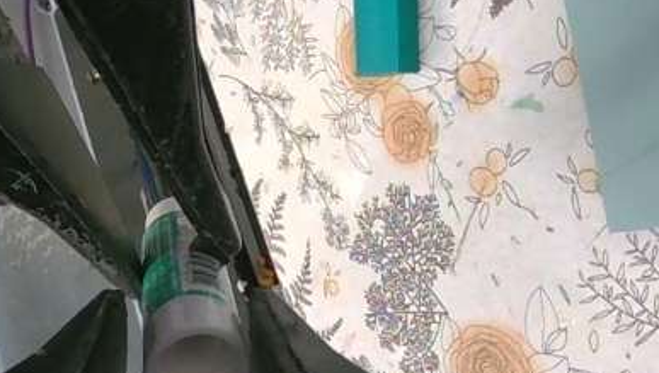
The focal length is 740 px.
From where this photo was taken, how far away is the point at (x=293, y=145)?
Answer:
Around 38.3 centimeters
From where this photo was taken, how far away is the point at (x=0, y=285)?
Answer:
Around 72.2 centimeters
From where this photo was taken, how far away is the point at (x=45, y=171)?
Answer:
Around 12.3 centimeters
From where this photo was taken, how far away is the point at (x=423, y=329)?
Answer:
Around 33.5 centimeters
